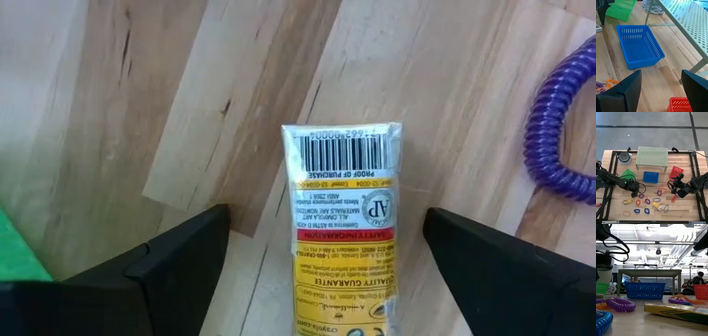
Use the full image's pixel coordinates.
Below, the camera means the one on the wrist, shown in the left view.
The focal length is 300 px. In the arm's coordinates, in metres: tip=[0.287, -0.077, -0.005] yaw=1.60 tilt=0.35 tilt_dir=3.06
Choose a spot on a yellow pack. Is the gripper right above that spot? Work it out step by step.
Yellow pack: at (344, 232)
Where the gripper would land: (327, 223)
Offset right in the image ≈ 0.001 m
Offset up in the image ≈ 0.002 m
Image right, in the arm's axes = (cos(yaw), sin(yaw)) = (cos(1.60), sin(1.60)) = (-0.029, 1.000)
Image up, in the arm's axes = (-sin(yaw), cos(yaw)) = (-1.000, -0.029)
Move = offset right · image right + offset up · image up = 0.001 · (-0.029, 1.000) + 0.002 · (-1.000, -0.029) = (-0.002, 0.001) m
New position = tip + move = (0.287, -0.077) + (-0.002, 0.001) = (0.285, -0.076) m
Length of the move = √((-0.002)² + 0.001²) = 0.002 m
Lined up (within 0.02 m)? 0.002 < 0.02, so yes
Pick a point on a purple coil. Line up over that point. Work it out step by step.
Purple coil: at (543, 131)
Where the gripper would land: (327, 223)
Offset right in the image ≈ 0.066 m
Offset up in the image ≈ 0.031 m
Image right, in the arm's axes = (cos(yaw), sin(yaw)) = (cos(1.60), sin(1.60)) = (-0.029, 1.000)
Image up, in the arm's axes = (-sin(yaw), cos(yaw)) = (-1.000, -0.029)
Move = offset right · image right + offset up · image up = 0.066 · (-0.029, 1.000) + 0.031 · (-1.000, -0.029) = (-0.033, 0.065) m
New position = tip + move = (0.287, -0.077) + (-0.033, 0.065) = (0.254, -0.012) m
Length of the move = √((-0.033)² + 0.065²) = 0.073 m
Already lined up (within 0.02 m)? 0.073 ≥ 0.02, so no
